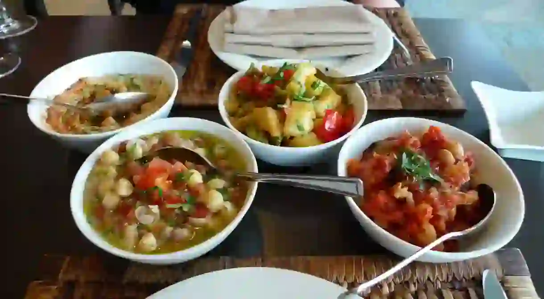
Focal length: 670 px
What would a ruler say the serving spoon in bowl seen at (274, 178) is, lengthwise? (Unit: centimetres) -> 20.6cm
teleop here, will the white ceramic bowl seen at (143, 132) fit between the pads at 40cm open? (yes/no) -> yes
checking depth order, the white cloth napkin on table seen at (298, 31) or the white ceramic bowl seen at (143, 132) nearer the camera? -> the white ceramic bowl
The serving spoon in bowl seen at (274, 178) is how far from the camera? (Unit: centimetres) -> 60.8cm
Longest side of the white cloth napkin on table seen at (298, 31) — how long? (Unit: centimetres) -> 18.1cm
